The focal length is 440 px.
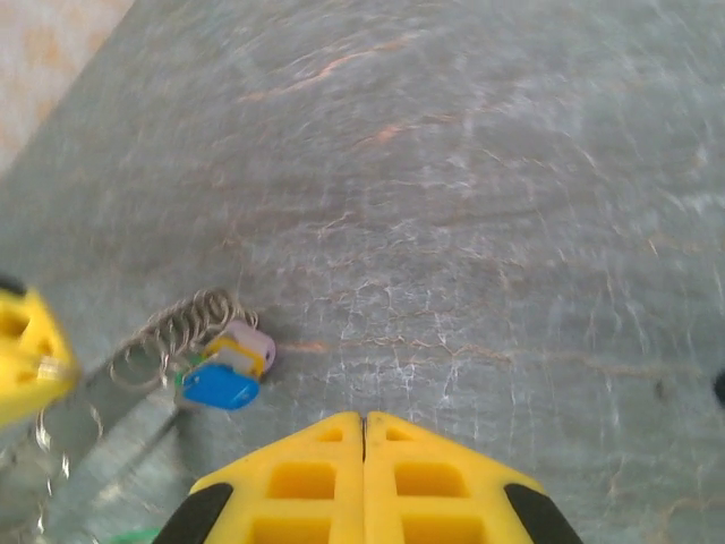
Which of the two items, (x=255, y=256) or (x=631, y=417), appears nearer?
(x=631, y=417)

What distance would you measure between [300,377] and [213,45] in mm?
421

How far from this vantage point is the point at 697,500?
0.582 ft

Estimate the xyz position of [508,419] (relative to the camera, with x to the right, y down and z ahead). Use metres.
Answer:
(0.069, 0.075, 0.217)

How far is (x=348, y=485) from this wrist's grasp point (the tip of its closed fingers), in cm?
3.0

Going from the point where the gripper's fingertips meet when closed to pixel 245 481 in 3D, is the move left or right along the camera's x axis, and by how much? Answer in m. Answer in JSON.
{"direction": "left", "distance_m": 0.018}

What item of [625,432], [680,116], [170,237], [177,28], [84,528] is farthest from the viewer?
[177,28]

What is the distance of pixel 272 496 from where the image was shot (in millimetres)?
67

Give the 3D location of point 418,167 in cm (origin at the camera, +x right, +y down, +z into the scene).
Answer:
(3.6, -7.0, 30.9)

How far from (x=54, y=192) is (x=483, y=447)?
1.755 ft

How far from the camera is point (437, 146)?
1.016 ft

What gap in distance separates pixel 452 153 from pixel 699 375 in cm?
18.8

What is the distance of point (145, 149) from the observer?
1.524 ft

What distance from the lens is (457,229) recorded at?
10.84 inches

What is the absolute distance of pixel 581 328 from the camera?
22.2 centimetres

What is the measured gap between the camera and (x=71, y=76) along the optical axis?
686mm

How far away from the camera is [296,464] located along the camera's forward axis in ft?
0.23

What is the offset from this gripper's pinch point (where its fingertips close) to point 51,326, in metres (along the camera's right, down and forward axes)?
(-0.123, -0.012, 0.076)

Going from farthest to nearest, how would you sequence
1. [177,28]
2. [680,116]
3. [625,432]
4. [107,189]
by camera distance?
1. [177,28]
2. [107,189]
3. [680,116]
4. [625,432]

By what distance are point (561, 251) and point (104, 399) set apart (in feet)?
0.76

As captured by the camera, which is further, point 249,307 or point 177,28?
point 177,28

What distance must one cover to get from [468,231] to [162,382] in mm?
186

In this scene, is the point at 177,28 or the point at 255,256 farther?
the point at 177,28

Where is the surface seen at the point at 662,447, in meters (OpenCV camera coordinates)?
(0.127, 0.077, 0.189)

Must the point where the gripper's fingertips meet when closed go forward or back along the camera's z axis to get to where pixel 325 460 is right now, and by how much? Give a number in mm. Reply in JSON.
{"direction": "back", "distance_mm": 23}

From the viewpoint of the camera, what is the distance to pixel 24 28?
0.63m

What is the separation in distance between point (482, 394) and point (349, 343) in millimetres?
84
